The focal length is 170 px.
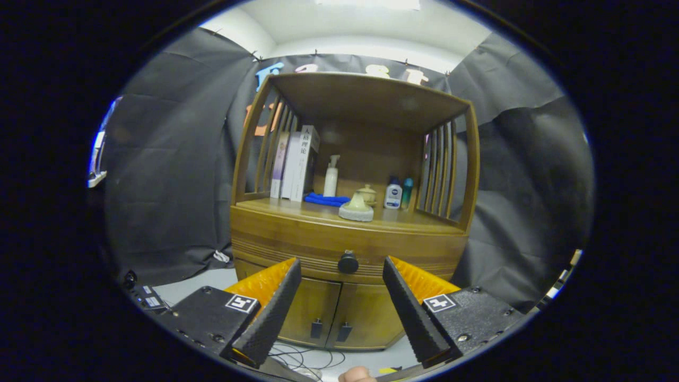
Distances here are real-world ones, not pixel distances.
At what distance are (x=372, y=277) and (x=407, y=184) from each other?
1.558 ft

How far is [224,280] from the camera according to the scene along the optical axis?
0.72 metres

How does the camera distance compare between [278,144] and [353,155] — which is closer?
[278,144]

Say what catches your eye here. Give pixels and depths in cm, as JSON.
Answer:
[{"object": "blue cloth", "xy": [326, 199], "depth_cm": 53.3}, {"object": "white pump bottle", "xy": [330, 176], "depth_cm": 64.8}, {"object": "wooden cabinet", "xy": [297, 233], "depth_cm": 30.1}, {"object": "countertop stand upright books", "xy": [294, 162], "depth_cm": 50.8}, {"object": "pale lidded dish", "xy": [368, 194], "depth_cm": 64.8}, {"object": "round black knob", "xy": [348, 262], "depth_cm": 26.6}]

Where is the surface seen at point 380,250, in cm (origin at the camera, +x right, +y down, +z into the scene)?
(6.7, 12.1, 30.0)

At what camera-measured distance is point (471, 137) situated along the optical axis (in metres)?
0.33

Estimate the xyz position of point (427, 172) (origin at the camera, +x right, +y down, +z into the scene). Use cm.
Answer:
(33.9, -10.2, 63.6)

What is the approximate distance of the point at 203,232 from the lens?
0.91 meters

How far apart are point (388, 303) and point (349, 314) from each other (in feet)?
0.32

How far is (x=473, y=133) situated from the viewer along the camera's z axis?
1.028ft

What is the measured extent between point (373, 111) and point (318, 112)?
21.5 cm

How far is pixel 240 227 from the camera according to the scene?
302mm

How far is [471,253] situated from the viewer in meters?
0.76

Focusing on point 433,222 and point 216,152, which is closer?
point 433,222

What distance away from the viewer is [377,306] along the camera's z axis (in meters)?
0.31

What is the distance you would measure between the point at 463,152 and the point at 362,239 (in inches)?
39.09

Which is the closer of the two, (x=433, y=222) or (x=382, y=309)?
(x=382, y=309)

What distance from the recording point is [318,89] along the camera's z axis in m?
0.40
